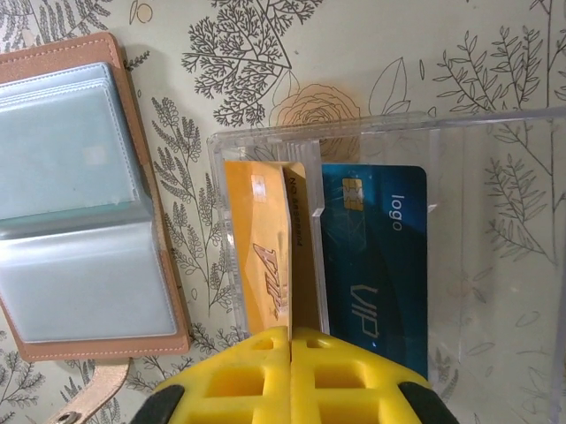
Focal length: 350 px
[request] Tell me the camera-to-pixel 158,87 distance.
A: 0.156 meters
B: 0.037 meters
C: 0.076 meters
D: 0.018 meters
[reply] A
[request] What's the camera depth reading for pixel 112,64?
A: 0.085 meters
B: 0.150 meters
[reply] B
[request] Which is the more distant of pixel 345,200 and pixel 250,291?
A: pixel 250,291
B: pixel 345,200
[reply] A
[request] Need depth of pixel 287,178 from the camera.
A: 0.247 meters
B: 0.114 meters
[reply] B
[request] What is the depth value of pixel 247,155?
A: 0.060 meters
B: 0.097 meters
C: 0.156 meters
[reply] C
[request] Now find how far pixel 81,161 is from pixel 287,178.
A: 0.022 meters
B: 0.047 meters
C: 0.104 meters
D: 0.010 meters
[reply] C
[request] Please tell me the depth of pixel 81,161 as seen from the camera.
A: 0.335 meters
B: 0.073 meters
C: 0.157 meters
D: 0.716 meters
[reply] C
